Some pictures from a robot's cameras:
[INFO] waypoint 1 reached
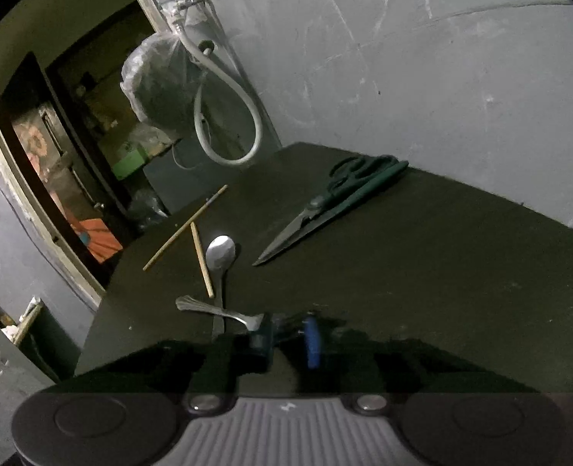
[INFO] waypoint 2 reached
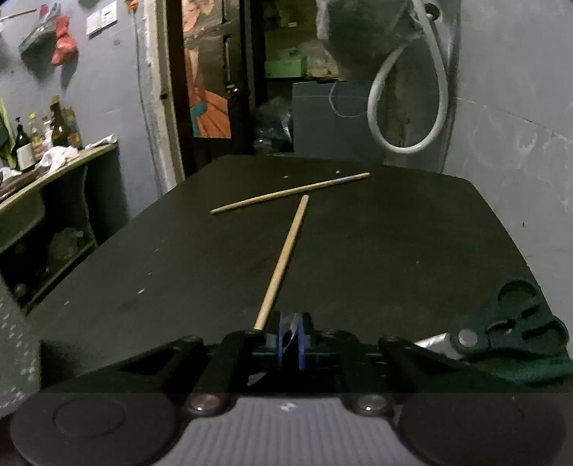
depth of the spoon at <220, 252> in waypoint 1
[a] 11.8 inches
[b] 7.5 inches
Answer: a
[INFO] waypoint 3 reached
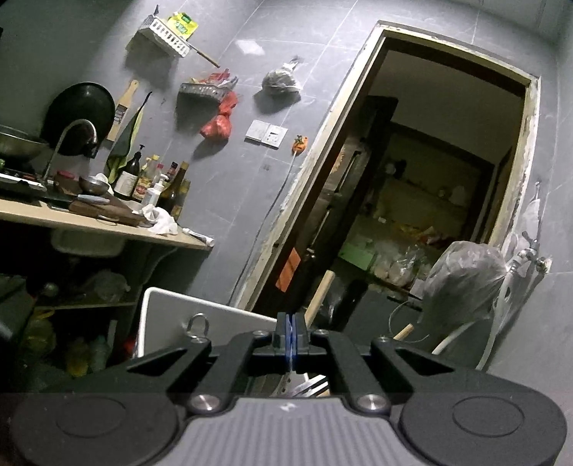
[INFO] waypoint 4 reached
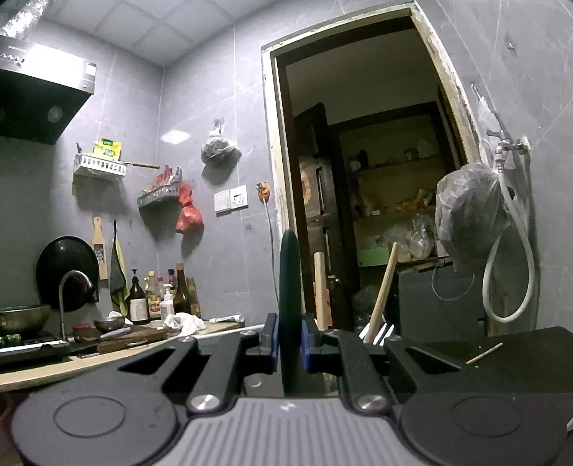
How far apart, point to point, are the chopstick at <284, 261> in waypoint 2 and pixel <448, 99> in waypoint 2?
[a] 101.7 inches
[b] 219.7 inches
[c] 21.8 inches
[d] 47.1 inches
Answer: c
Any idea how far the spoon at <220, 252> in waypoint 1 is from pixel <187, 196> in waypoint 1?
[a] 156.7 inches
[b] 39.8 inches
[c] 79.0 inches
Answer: b
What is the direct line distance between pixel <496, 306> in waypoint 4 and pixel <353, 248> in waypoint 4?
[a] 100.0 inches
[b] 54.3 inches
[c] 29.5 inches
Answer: b
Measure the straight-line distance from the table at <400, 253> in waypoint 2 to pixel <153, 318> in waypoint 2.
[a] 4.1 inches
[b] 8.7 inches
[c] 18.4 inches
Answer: b
